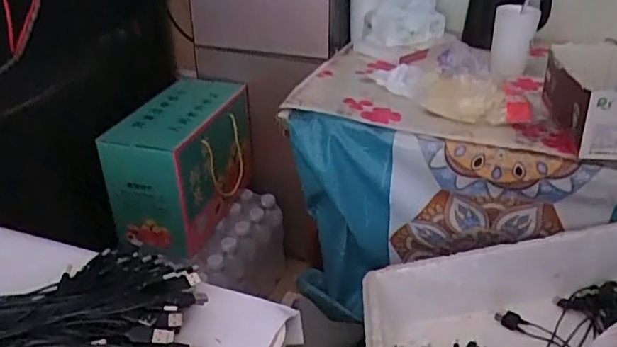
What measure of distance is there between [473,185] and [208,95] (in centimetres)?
57.3

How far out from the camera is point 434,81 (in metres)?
0.844

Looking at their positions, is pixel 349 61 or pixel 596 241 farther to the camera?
pixel 349 61

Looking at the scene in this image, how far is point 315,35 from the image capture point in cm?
110.1

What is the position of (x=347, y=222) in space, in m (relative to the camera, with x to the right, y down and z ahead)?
(0.066, 0.081, 0.918)

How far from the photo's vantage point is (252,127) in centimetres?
122.3

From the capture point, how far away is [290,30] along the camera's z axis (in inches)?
44.08

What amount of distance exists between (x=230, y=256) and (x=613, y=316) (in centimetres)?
69.6

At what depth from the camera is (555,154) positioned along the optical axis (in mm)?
766

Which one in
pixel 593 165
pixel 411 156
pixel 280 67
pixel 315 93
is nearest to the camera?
pixel 593 165

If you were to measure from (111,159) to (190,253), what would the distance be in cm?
23.2

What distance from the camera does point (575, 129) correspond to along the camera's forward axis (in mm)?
739

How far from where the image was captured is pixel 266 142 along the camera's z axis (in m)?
1.236

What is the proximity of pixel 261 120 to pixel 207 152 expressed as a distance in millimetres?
189

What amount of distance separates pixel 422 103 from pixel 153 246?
567 millimetres

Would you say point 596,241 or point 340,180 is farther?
point 340,180

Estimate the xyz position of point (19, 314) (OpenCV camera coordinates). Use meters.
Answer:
(-0.260, 0.127, 0.494)

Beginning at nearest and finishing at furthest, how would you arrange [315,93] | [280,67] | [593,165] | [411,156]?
1. [593,165]
2. [411,156]
3. [315,93]
4. [280,67]

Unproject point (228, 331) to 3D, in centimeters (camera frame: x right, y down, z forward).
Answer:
(-7.7, 15.2, 52.6)

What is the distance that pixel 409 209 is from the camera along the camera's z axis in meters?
0.897

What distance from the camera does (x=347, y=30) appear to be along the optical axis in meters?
1.286

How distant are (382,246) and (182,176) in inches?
15.10

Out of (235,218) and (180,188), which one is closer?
(180,188)
